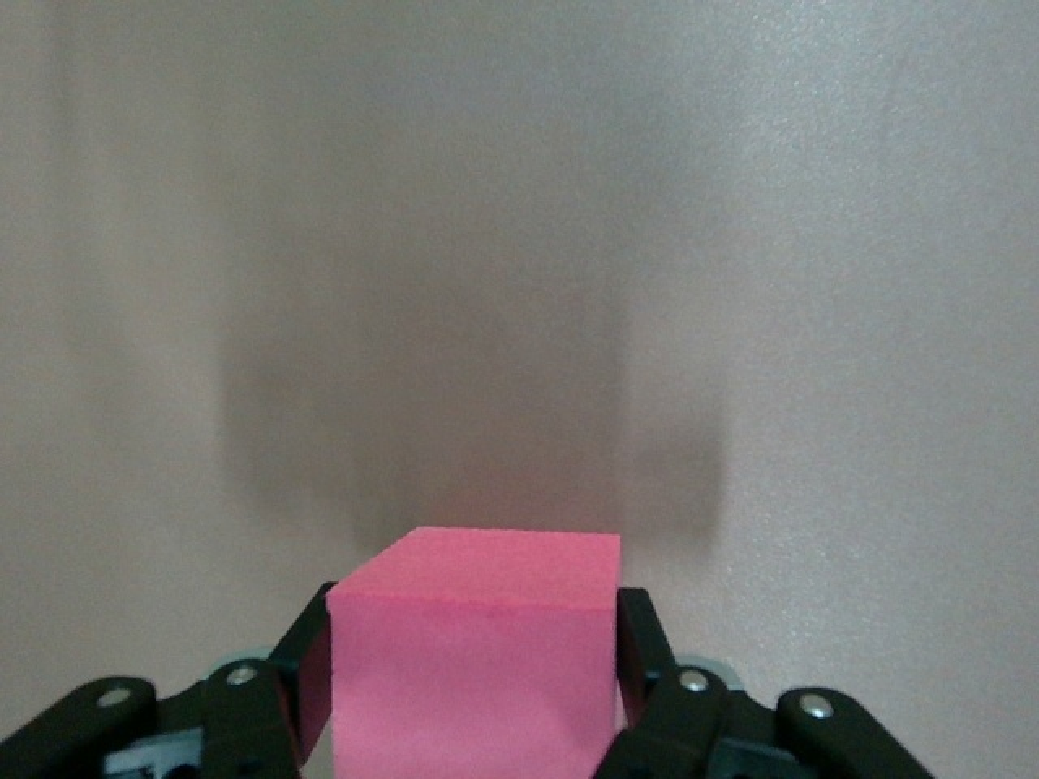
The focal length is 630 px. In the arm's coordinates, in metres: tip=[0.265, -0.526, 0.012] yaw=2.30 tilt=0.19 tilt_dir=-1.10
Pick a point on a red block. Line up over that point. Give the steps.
Red block: pixel (476, 651)
Going straight down, the gripper lands at: (485, 634)
Gap right in the picture ≈ 0.007 m
Gap up in the picture ≈ 0.010 m, after correcting for the viewing angle (in raw pixels, the point is below the landing spot)
Picture right, in the arm's axes = (cos(yaw), sin(yaw)) = (cos(2.30), sin(2.30)) = (-0.666, 0.746)
Picture up, in the arm's axes = (-sin(yaw), cos(yaw)) = (-0.746, -0.666)
Move = gap right × picture right + gap up × picture up = 0.007 × (-0.666, 0.746) + 0.010 × (-0.746, -0.666) = (-0.012, -0.001) m
Goal = tip + move = (0.265, -0.526) + (-0.012, -0.001) = (0.253, -0.527) m
Distance to move = √((-0.012)² + (-0.001)²) = 0.012 m
Lined up before moving (within 0.02 m)? 0.012 < 0.02, so yes
